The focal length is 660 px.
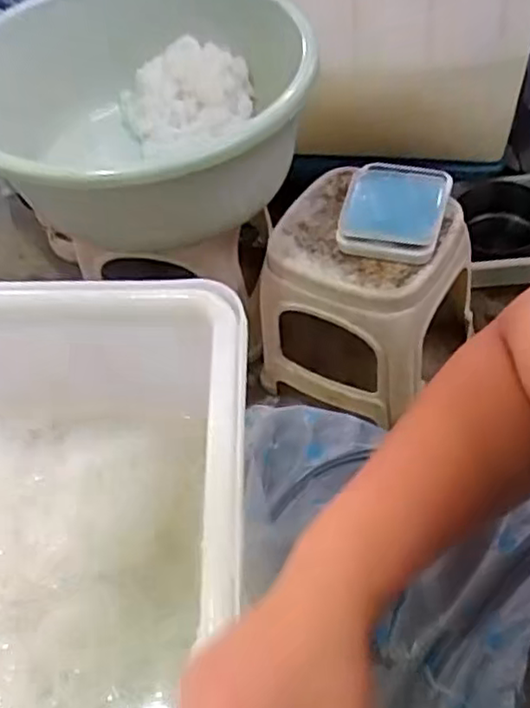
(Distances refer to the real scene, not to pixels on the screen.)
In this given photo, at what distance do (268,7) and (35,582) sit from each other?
85.7cm

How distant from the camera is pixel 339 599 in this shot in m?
0.30

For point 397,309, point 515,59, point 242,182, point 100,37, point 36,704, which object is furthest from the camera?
point 515,59

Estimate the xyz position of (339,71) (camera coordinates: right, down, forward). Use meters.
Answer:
(0.128, -0.442, 1.131)

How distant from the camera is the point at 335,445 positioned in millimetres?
540

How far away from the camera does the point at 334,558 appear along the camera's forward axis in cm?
31.1

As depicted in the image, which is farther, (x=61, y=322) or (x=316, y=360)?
(x=316, y=360)

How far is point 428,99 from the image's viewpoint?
1.26 meters

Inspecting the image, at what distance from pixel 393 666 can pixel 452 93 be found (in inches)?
42.82

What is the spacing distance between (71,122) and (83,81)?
0.06 meters

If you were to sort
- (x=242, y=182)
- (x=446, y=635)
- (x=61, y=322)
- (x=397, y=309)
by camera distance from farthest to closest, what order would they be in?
(x=242, y=182) > (x=397, y=309) > (x=61, y=322) > (x=446, y=635)

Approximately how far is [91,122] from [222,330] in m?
0.67

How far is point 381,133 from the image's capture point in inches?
51.63

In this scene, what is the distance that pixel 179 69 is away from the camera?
1124mm

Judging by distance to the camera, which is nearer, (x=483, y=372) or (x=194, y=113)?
(x=483, y=372)

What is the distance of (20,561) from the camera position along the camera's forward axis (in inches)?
24.82

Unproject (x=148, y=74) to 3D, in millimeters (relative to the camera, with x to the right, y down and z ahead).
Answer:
(-169, -419, 1133)

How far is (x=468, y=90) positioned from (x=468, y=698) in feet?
3.69

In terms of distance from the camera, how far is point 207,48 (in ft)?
3.63

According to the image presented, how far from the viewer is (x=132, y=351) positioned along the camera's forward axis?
0.62 metres

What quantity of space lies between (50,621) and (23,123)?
712 mm

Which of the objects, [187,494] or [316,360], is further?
[316,360]

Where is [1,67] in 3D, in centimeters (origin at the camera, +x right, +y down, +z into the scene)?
(-32.9, -35.8, 97.3)
